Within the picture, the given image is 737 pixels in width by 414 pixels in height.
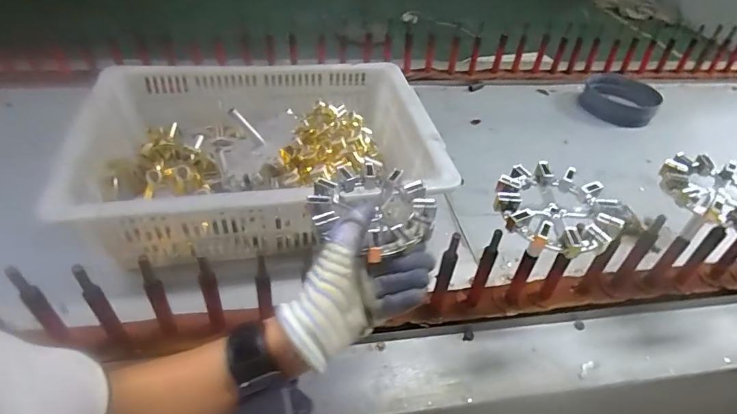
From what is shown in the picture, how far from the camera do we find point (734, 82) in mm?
1168

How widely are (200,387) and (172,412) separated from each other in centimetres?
2.7

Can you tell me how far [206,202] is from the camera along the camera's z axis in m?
0.519

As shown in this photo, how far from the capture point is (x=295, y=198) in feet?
1.750

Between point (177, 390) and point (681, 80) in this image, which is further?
point (681, 80)

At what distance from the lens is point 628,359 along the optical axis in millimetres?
561

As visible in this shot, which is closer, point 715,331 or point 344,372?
point 344,372

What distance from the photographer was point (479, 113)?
0.985m

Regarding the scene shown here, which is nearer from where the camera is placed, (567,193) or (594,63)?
(567,193)

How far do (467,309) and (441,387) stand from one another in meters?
0.103

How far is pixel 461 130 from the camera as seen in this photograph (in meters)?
0.928

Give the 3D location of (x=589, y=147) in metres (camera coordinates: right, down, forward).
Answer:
(0.459, -0.124, 0.939)

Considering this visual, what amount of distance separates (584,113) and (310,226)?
2.454 feet

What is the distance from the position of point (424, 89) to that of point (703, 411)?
30.96 inches

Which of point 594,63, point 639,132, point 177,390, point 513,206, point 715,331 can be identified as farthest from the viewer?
point 594,63

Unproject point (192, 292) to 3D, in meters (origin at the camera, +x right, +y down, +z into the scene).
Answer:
(-0.233, 0.114, 0.599)

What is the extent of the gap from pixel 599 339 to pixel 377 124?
1.671ft

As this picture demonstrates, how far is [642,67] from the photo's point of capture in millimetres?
1158

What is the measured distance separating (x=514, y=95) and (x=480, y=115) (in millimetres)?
122

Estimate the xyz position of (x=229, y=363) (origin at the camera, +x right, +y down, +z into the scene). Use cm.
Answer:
(-10.9, 12.3, 35.6)

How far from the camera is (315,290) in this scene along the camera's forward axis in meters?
0.364

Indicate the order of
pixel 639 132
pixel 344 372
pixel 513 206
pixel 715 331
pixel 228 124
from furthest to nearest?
pixel 639 132 → pixel 228 124 → pixel 715 331 → pixel 344 372 → pixel 513 206

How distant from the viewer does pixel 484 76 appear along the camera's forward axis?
1.074m
